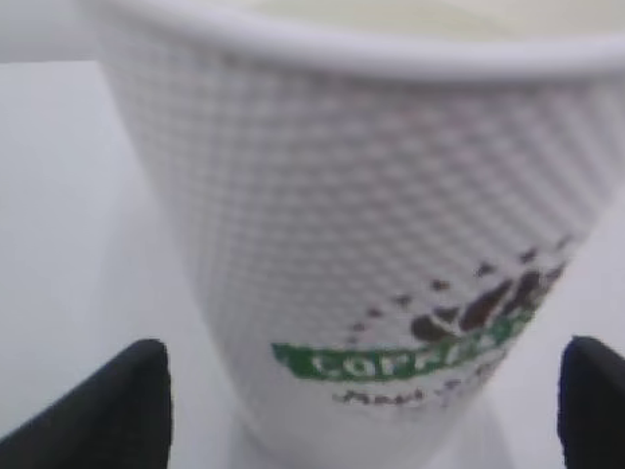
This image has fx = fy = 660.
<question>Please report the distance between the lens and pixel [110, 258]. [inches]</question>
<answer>The camera is 7.5 inches from pixel [110, 258].</answer>
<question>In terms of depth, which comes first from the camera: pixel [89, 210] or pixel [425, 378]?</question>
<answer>Closer: pixel [425, 378]</answer>
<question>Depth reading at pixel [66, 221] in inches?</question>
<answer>7.9 inches, roughly.</answer>
